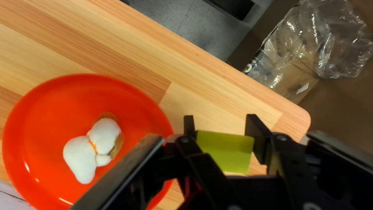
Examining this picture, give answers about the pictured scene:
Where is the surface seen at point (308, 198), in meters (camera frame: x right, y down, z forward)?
(0.042, 0.032, 0.074)

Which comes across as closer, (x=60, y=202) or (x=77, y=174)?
(x=77, y=174)

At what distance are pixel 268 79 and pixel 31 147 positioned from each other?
73.8cm

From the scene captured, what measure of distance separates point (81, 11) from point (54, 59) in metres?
0.057

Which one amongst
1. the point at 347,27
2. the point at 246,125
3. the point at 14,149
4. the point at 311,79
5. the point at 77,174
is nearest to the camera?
the point at 246,125

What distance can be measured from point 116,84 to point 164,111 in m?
0.059

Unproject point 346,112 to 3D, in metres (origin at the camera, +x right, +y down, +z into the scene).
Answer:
(0.497, 0.022, 0.662)

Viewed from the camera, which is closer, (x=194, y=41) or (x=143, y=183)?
(x=143, y=183)

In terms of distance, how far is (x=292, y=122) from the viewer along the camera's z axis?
261 mm

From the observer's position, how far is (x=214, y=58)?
0.234 metres

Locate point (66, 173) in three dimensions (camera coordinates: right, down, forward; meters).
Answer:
(-0.143, 0.082, 0.257)

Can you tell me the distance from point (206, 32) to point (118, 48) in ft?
1.977

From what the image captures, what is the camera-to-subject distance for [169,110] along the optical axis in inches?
9.67

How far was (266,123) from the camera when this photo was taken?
25.9 cm

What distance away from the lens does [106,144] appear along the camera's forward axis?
0.691 ft

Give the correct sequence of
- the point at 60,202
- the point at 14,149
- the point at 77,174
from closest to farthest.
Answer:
the point at 77,174 < the point at 14,149 < the point at 60,202

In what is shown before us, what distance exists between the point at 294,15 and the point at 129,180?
0.834 m

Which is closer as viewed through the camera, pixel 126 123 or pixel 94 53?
pixel 94 53

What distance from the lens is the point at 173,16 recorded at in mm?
752

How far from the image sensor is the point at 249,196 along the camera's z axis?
0.280ft

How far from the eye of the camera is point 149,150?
0.112 metres

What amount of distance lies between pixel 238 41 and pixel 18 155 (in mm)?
729

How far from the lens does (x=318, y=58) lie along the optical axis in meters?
0.781
